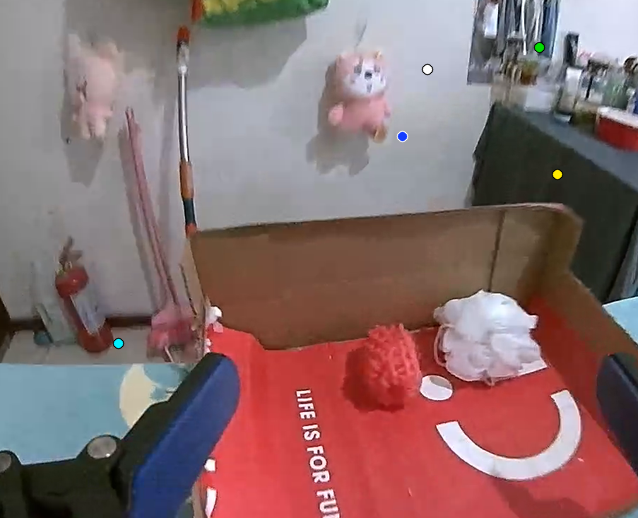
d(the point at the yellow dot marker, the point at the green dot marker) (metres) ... 0.51
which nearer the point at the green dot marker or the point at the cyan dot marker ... point at the green dot marker
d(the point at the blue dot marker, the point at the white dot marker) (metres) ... 0.22
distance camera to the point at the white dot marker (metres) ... 1.13
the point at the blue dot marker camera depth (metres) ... 1.24
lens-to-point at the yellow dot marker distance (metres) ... 0.90
